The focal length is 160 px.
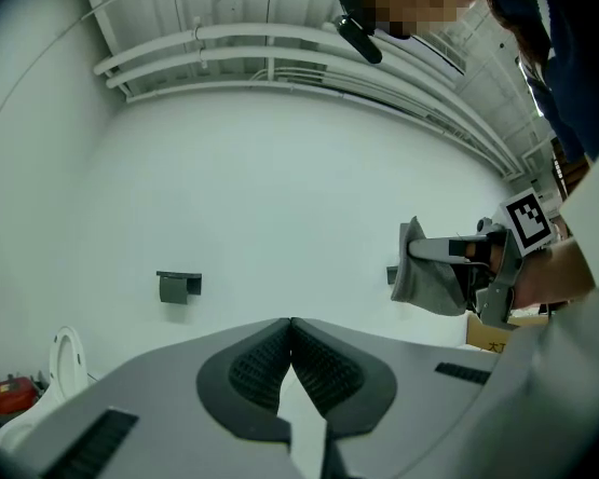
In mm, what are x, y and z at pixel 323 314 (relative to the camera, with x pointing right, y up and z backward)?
(125, -386, -793)

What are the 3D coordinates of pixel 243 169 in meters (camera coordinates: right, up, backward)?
(-0.335, 0.422, -0.904)

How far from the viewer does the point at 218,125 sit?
37.43 inches

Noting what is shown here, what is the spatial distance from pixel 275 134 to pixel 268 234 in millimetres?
735

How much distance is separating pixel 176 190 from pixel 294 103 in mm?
1164

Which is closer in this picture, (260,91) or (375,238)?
(375,238)

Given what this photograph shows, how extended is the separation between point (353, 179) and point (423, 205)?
65.9 centimetres

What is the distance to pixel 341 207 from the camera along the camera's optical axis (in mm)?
968

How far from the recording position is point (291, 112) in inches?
43.53

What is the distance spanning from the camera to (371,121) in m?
1.28

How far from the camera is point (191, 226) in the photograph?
30.17 inches

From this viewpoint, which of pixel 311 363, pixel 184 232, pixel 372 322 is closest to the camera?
pixel 311 363

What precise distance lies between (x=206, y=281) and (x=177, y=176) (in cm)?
67.0

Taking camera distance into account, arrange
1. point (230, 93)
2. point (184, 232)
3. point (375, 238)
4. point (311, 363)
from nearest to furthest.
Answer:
point (311, 363), point (184, 232), point (375, 238), point (230, 93)

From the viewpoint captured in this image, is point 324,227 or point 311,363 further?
point 324,227

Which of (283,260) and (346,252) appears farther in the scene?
(346,252)

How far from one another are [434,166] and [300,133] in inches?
54.74

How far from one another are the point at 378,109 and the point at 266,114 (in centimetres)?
121.3

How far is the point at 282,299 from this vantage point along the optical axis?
77.0 cm

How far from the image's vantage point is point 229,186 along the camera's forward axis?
0.86 meters

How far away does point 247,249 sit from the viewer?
0.80 m

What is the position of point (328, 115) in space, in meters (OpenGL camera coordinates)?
(0.256, 1.040, -1.176)

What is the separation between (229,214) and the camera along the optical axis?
2.701ft
